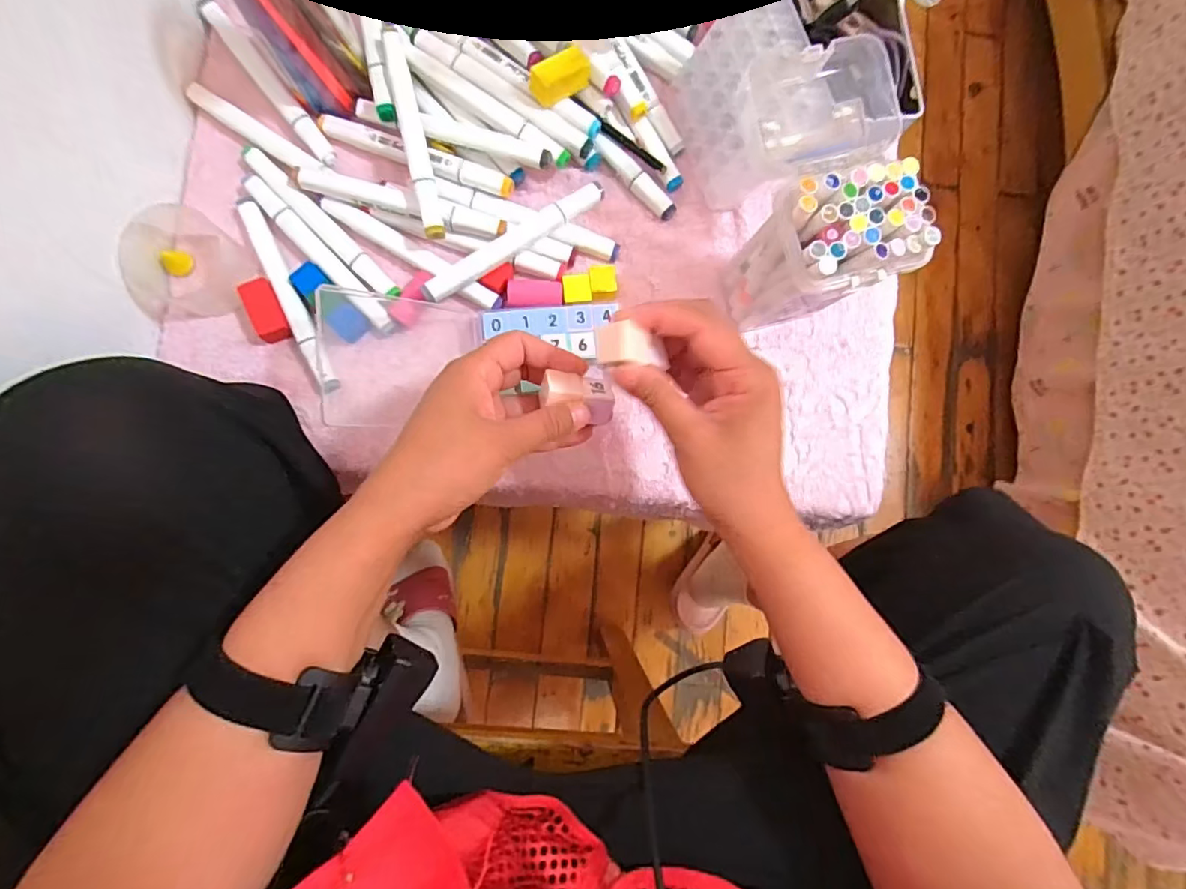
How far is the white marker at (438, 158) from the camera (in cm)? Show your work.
Edges: (318, 121), (512, 190)
Real size across the view ≈ 15.2 cm
Size in pixels = √((512 - 318)² + (190 - 121)²) = 206 px
Focal length ≈ 550 px
Depth = focal length · real size / size in pixels = 550 · 15.2 / 206 = 40.6 cm
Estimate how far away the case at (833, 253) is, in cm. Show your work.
Edges: (724, 287), (935, 208)
Real size across the view ≈ 14.9 cm
Size in pixels = √((935 - 724)² + (287 - 208)²) = 225 px
Depth = focal length · real size / size in pixels = 550 · 14.9 / 225 = 36.4 cm
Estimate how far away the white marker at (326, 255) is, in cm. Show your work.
Edges: (246, 179), (390, 329)
Real size across the view ≈ 15.1 cm
Size in pixels = √((390 - 246)² + (329 - 179)²) = 208 px
Depth = focal length · real size / size in pixels = 550 · 15.1 / 208 = 39.9 cm
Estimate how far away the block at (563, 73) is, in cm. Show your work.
Edges: (530, 92), (589, 61)
Real size across the view ≈ 4.9 cm
Size in pixels = √((589 - 530)² + (92 - 61)²) = 67 px
Depth = focal length · real size / size in pixels = 550 · 4.9 / 67 = 40.2 cm
